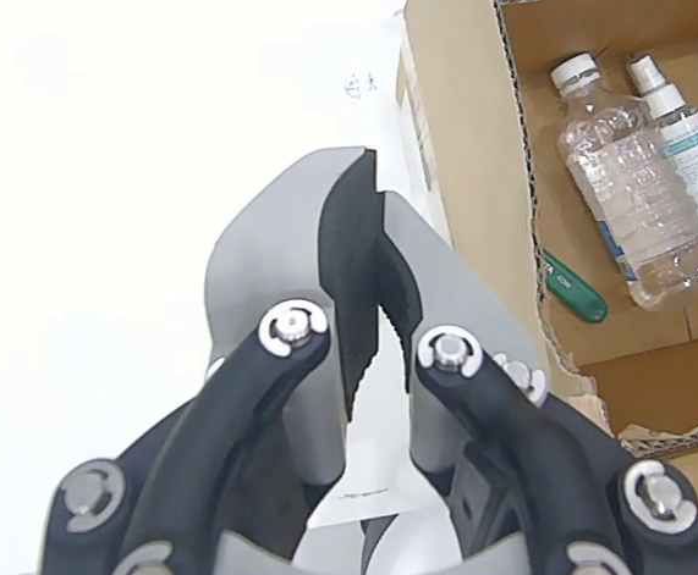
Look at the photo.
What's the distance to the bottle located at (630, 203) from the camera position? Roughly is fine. about 15 inches
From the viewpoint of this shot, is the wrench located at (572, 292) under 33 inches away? yes
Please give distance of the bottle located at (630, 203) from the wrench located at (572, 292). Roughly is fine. about 3 inches
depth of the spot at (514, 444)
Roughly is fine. about 3 inches
